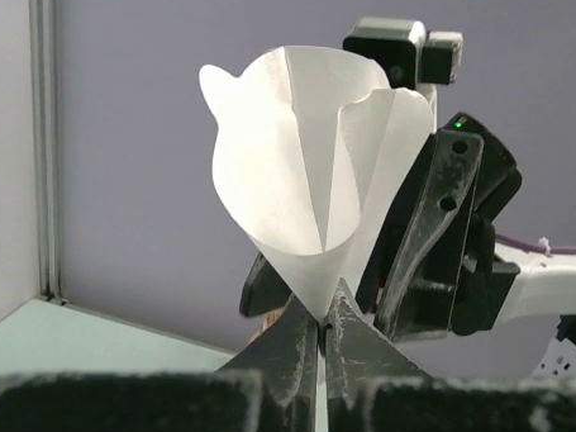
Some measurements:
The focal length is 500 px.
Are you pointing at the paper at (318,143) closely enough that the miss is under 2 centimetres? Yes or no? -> No.
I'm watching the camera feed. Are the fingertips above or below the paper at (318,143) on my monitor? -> Below.
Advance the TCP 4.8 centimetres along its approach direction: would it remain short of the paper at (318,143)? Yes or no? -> No.
